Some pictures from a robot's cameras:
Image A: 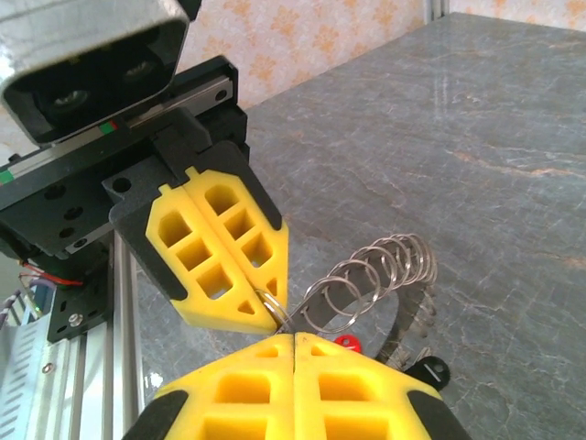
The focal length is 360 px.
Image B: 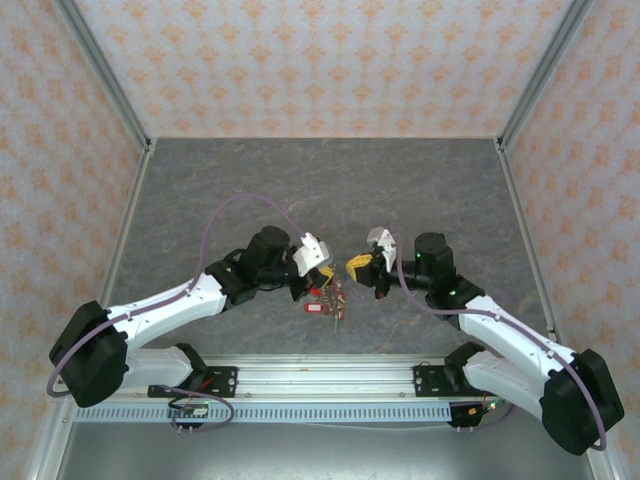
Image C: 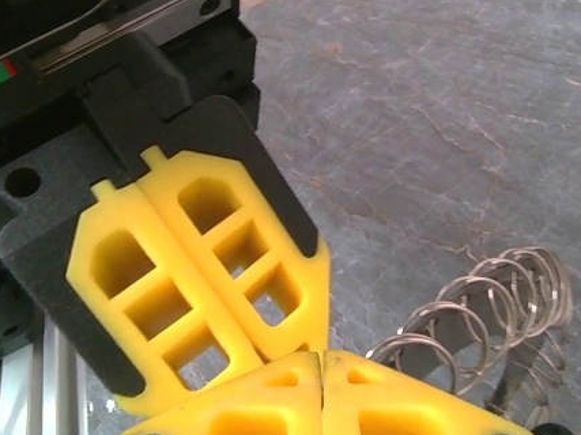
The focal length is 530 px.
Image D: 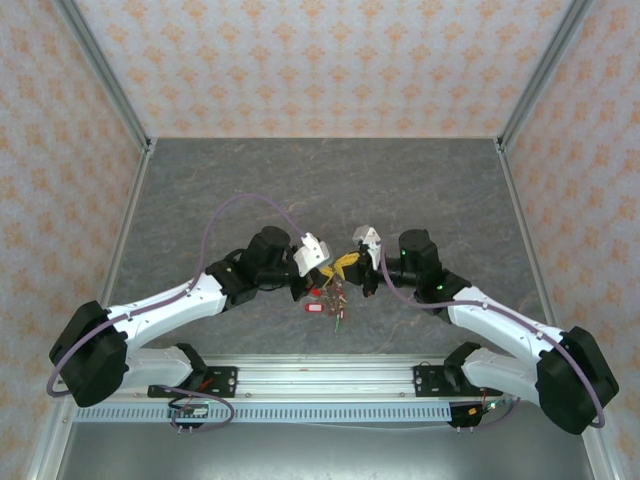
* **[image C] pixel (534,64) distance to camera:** 39.3 cm
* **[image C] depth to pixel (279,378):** 8.3 cm
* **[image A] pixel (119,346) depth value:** 35.0 cm
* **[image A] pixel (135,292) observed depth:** 39.6 cm
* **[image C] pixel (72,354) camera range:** 36.2 cm
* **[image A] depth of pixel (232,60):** 67.8 cm
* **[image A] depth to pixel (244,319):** 12.5 cm
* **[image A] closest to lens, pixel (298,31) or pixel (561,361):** Pixel (561,361)
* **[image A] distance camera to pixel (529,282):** 27.4 cm
